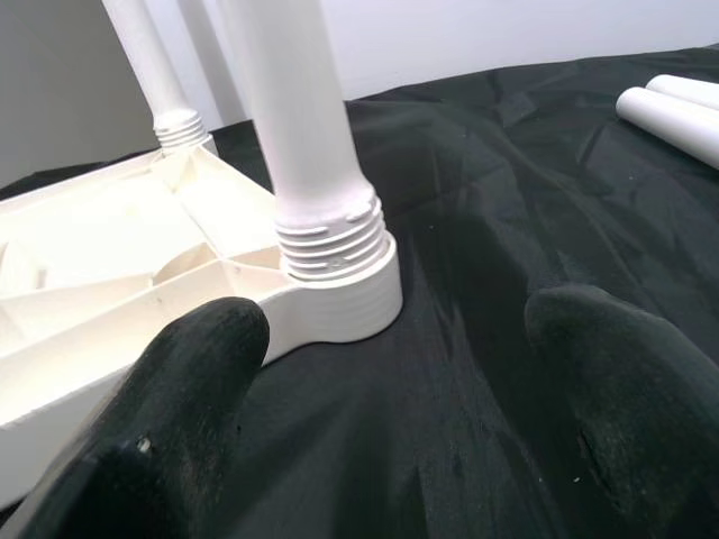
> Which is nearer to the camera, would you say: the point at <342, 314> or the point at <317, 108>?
The point at <317, 108>
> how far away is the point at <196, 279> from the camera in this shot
Roughly 18.6 centimetres
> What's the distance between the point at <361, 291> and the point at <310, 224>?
Roughly 3.4 centimetres
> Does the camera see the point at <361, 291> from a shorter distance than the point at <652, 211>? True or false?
True
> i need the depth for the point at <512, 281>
Roughly 20.8 centimetres
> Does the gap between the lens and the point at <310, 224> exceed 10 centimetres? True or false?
True
